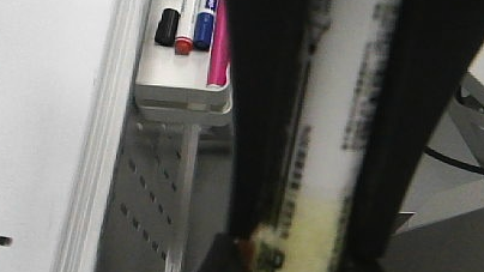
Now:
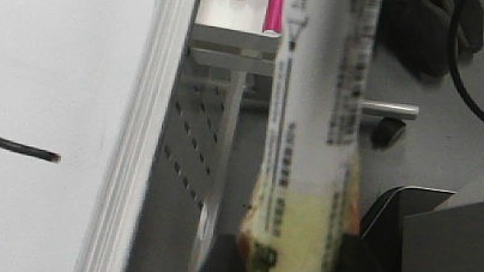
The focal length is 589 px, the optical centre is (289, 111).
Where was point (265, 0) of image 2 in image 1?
[207, 56]
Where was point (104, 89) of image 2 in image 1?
[49, 170]
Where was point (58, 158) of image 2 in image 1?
[9, 241]
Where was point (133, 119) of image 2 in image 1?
[79, 194]
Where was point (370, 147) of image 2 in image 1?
hidden
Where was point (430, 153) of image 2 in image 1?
hidden
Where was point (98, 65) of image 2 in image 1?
[42, 148]
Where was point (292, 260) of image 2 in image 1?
moved
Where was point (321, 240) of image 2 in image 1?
moved
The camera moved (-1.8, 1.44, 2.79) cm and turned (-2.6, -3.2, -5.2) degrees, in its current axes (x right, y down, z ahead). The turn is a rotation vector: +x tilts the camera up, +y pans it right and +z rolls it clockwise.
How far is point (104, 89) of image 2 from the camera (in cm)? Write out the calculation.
Match in image 1: (49, 170)
Lens distortion: small
Without the rotation = (49, 170) rotated by (2.6, 3.2, 5.2) degrees = (84, 122)
Parallax in y = 122 − 89 = 33 px
Pixels from centre = 122 − 111 = 11 px
Depth = (focal length × move down − pixels from centre × move ahead) / parallax = (589 × 1.44 − 11 × 2.79) / 33 = (848.16 − 30.69) / 33 = 817.47 / 33 = 24.8 cm
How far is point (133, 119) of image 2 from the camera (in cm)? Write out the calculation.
Match in image 1: (79, 194)
Lens distortion: small
Without the rotation = (79, 194) rotated by (2.6, 3.2, 5.2) degrees = (111, 148)
Parallax in y = 148 − 119 = 29 px
Pixels from centre = 148 − 111 = 37 px
Depth = (focal length × move down − pixels from centre × move ahead) / parallax = (589 × 1.44 − 37 × 2.79) / 29 = (848.16 − 103.23) / 29 = 744.93 / 29 = 25.7 cm
